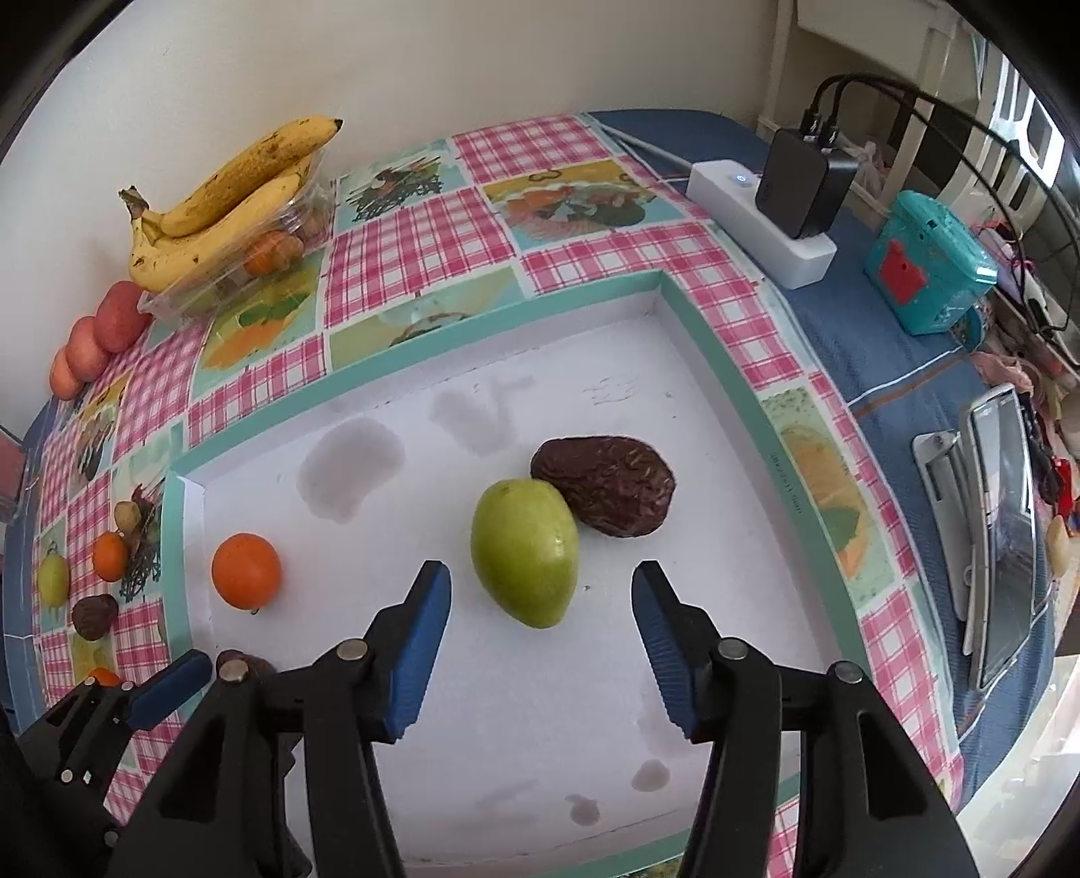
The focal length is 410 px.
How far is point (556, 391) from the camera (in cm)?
18.8
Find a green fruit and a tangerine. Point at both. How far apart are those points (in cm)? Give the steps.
Green fruit: pixel (523, 523), depth ≈ 13.1 cm
Tangerine: pixel (245, 568), depth ≈ 14.1 cm
Offset across the image ≈ 12.4 cm
Depth offset = 14.1 - 13.1 = 1.0 cm
Distance = √(offset across the image² + depth offset²) = √(12.4² + 1.0²) = 12.4 cm
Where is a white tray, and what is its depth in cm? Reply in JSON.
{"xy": [534, 733], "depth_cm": 13.6}
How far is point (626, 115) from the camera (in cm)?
31.5
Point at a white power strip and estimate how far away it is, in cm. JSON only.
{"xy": [721, 187], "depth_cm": 21.3}
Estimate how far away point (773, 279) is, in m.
0.212
